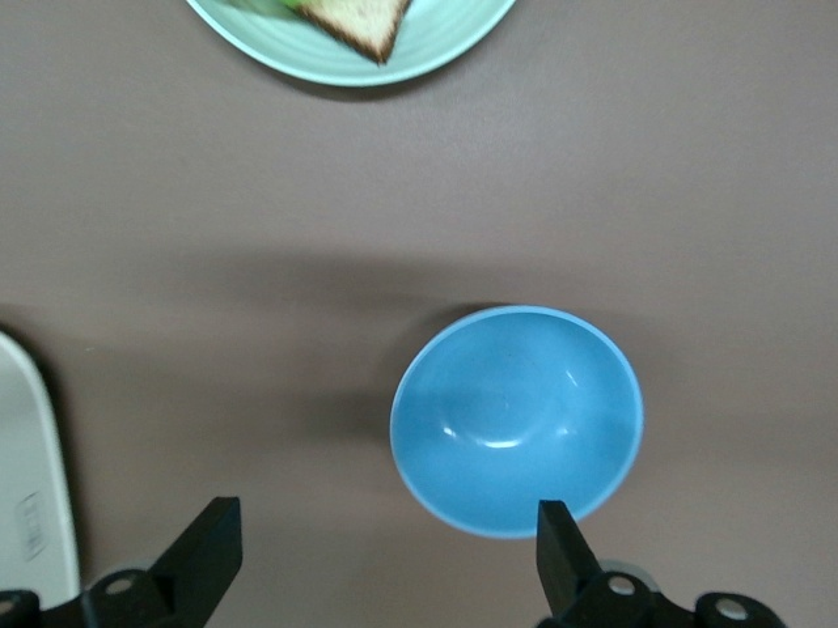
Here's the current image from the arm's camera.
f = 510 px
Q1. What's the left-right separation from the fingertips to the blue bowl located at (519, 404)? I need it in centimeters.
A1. Right 7.0 cm.

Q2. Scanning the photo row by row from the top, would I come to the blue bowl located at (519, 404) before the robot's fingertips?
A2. Yes.

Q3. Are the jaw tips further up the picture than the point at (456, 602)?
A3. Yes.

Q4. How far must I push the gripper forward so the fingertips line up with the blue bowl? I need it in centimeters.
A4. About 15.2 cm.

